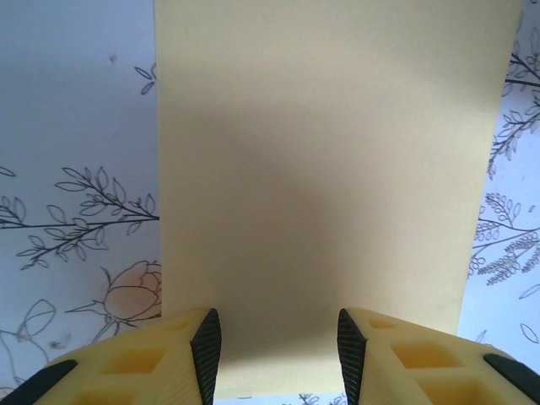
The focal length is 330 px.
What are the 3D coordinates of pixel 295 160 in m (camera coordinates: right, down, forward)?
(0.006, -0.012, 0.092)

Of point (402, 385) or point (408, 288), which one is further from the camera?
point (408, 288)

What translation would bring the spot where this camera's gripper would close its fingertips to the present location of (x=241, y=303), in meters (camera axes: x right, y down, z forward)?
(-0.011, -0.005, 0.003)

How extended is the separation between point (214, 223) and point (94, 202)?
30 millimetres

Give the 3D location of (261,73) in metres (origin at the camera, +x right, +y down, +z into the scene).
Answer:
(-0.003, -0.034, 0.085)

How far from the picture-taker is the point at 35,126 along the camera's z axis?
75mm

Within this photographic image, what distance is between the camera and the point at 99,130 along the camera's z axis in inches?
3.10

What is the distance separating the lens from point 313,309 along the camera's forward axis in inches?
4.05

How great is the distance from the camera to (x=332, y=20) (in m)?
0.087

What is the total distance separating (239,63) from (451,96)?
0.216ft

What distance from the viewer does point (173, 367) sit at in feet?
0.199

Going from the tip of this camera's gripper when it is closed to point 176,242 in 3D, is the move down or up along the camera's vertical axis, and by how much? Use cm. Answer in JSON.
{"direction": "up", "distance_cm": 2.4}

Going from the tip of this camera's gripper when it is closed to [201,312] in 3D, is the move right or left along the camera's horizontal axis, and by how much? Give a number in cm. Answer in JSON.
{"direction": "left", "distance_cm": 2.1}

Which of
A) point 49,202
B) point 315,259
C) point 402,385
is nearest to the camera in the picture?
point 402,385

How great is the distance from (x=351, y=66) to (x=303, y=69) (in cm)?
1.4

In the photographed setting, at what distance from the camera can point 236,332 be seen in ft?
0.321

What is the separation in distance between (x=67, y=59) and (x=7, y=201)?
0.118 feet

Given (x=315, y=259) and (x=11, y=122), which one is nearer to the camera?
(x=11, y=122)

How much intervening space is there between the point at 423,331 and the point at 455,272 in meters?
0.051

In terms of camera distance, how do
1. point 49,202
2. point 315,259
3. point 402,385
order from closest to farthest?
point 402,385, point 49,202, point 315,259

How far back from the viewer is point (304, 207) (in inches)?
3.76

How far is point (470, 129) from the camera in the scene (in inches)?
4.10

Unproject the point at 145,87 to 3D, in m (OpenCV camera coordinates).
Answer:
(-0.031, -0.028, 0.079)

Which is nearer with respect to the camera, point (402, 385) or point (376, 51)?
point (402, 385)

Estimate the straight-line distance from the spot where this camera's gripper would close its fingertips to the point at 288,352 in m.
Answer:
0.016

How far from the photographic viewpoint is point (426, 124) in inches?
3.94

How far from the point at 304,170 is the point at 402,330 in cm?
4.7
